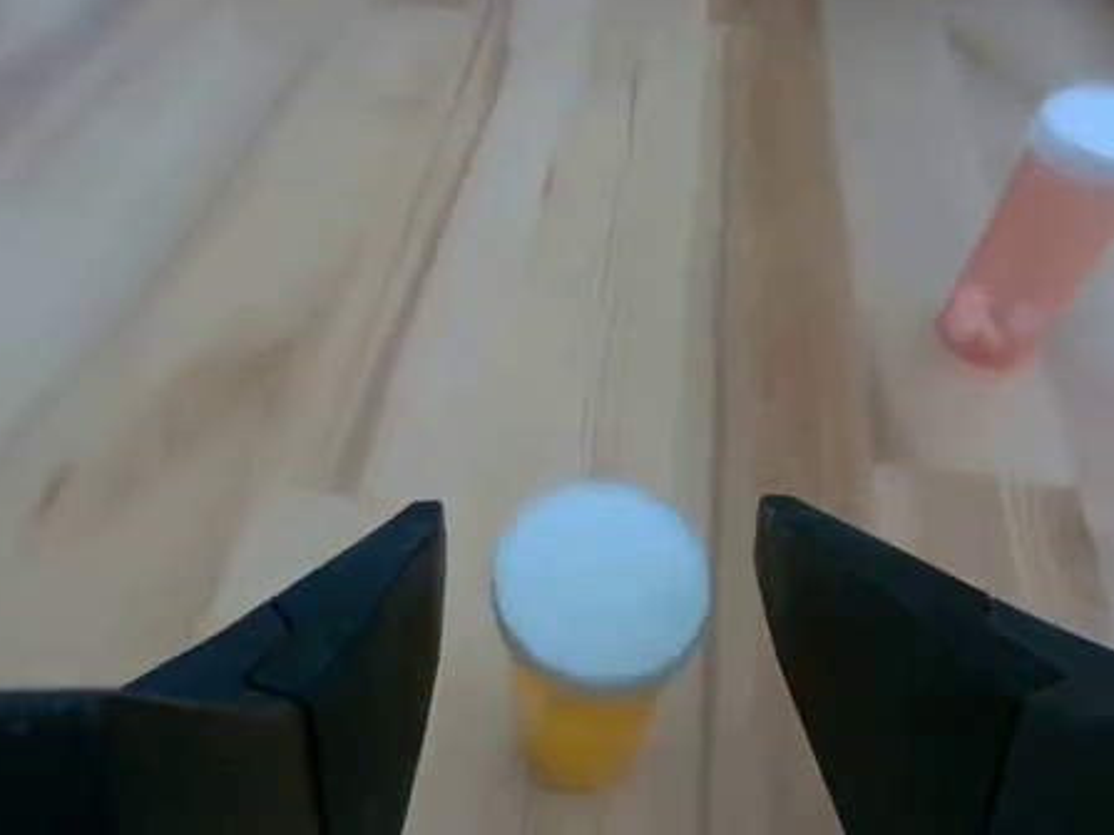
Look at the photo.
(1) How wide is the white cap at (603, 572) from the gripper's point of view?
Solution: My estimate is 2.6 cm.
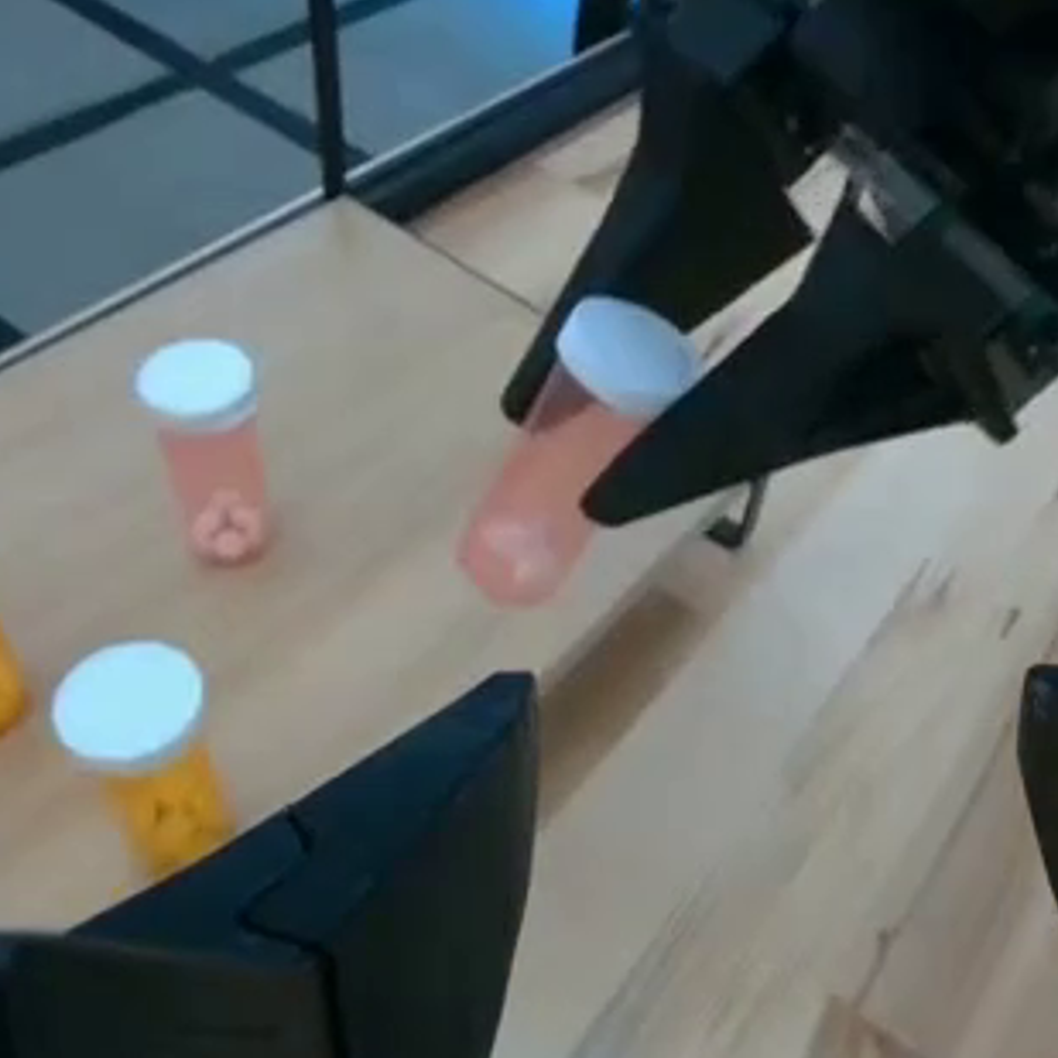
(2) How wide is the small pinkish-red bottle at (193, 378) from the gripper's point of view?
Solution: My estimate is 2.2 cm.
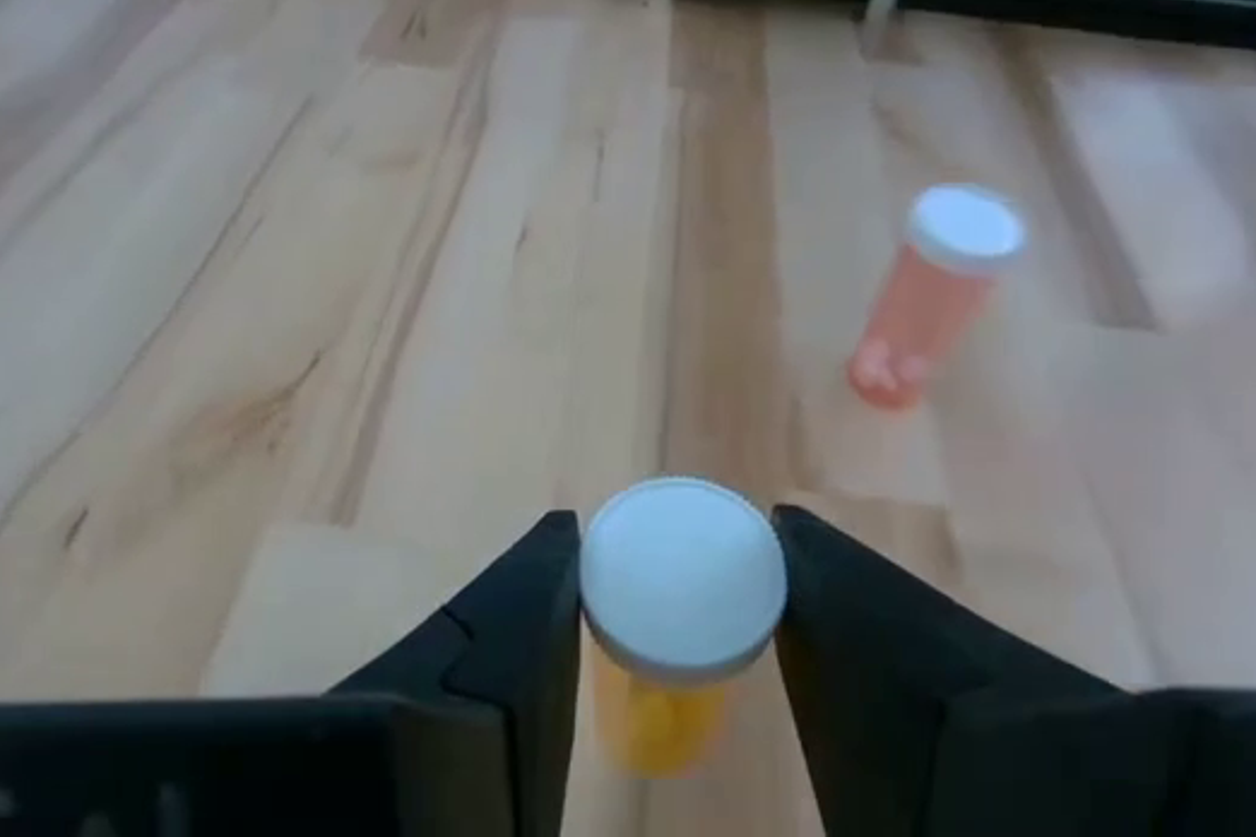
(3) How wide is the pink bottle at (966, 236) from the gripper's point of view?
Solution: My estimate is 2.3 cm.
